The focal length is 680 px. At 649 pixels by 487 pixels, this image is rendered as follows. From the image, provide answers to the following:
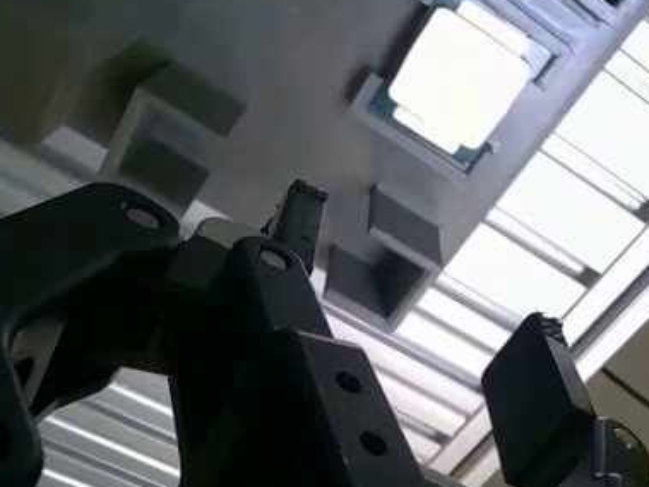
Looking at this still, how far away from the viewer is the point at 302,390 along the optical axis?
81 mm

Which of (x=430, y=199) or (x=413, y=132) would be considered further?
(x=430, y=199)

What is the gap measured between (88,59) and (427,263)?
150mm

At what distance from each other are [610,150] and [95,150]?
216 millimetres

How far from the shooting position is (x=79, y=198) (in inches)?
4.12

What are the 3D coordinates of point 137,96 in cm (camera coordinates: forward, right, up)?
(23.8, -6.1, 4.8)

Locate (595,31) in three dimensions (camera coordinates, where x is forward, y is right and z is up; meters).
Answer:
(0.251, 0.101, 0.079)

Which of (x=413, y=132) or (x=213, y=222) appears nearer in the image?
(x=213, y=222)

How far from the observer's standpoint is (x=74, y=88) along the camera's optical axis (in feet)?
0.483

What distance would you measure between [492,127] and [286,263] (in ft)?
0.546

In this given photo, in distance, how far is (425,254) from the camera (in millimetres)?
259

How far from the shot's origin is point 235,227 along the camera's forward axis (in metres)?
0.125

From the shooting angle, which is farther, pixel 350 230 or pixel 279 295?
pixel 350 230

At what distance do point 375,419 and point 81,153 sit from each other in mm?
249

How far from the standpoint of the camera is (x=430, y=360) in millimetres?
334

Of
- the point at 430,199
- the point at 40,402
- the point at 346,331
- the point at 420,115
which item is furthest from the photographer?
the point at 346,331

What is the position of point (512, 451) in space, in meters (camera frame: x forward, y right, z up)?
(0.127, 0.037, -0.041)

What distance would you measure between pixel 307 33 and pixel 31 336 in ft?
0.668

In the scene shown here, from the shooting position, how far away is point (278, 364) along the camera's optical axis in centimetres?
8.7

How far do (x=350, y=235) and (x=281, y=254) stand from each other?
0.607 ft

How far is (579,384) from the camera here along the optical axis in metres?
0.128

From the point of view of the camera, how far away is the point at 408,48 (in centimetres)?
25.0

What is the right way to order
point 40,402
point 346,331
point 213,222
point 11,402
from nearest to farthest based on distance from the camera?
point 11,402 < point 40,402 < point 213,222 < point 346,331
